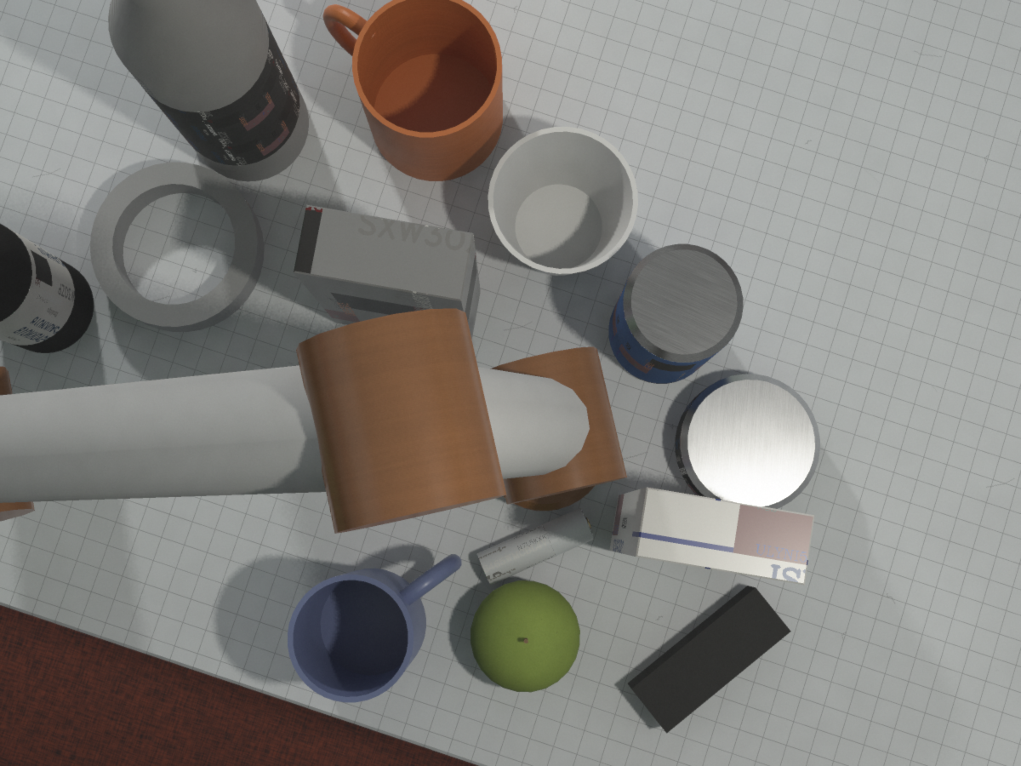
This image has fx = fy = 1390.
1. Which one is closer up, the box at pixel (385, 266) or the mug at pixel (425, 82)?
the box
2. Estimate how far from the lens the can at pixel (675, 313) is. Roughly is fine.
76cm
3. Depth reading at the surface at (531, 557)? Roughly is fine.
85cm
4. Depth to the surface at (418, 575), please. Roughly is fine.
87cm
